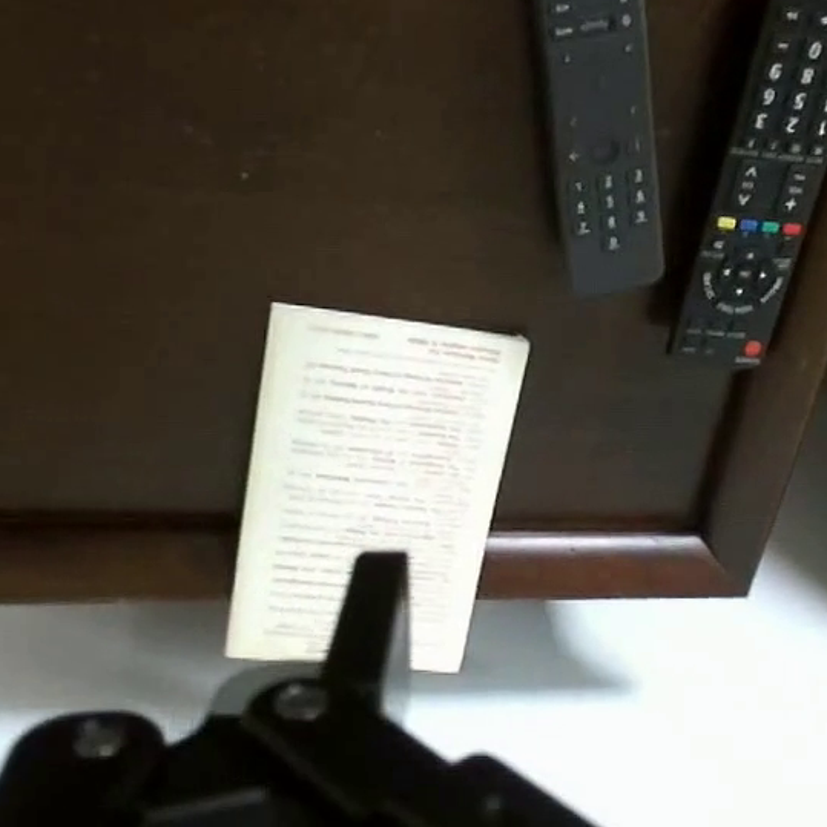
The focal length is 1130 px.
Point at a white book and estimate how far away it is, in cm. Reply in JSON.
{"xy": [373, 470], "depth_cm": 55.5}
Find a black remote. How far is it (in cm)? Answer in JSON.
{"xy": [600, 102], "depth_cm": 46.9}
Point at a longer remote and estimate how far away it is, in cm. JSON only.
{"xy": [794, 131], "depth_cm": 48.5}
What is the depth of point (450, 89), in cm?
47.9
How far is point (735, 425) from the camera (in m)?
0.592
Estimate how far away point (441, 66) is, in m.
0.473
